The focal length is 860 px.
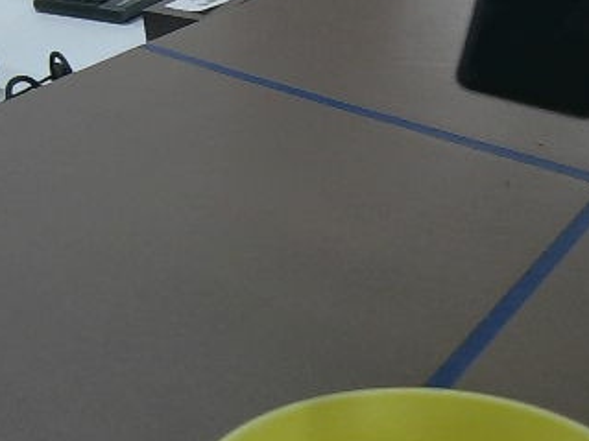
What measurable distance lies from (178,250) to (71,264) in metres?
0.055

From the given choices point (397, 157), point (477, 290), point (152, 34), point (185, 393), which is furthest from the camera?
point (152, 34)

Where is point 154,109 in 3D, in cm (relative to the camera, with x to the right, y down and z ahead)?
(-9.8, -7.7, 60.7)

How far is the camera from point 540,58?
0.126 metres

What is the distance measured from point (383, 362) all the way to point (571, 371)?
0.268 ft

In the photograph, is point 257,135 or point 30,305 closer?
point 30,305

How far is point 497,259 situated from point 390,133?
152 millimetres

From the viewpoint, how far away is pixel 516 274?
16.74 inches

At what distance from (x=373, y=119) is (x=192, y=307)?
223 millimetres

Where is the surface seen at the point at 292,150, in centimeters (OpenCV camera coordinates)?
(-0.1, -4.5, 54.8)

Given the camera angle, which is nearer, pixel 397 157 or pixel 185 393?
pixel 185 393

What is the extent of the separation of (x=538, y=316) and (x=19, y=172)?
0.325 meters

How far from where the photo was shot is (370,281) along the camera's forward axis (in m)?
0.428

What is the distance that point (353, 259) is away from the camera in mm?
444

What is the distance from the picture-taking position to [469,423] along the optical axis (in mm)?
150

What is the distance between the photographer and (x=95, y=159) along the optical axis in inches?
21.57

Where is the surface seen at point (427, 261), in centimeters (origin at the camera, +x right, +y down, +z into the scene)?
(6.9, 2.1, 43.8)

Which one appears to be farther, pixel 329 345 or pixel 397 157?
pixel 397 157

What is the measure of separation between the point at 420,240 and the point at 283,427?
317mm

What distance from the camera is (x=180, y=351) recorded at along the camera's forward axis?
0.391 m

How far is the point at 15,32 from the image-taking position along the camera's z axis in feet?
3.249

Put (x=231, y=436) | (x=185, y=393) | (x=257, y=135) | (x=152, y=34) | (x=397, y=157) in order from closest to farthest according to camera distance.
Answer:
(x=231, y=436) < (x=185, y=393) < (x=397, y=157) < (x=257, y=135) < (x=152, y=34)

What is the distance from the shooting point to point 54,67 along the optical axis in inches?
28.03
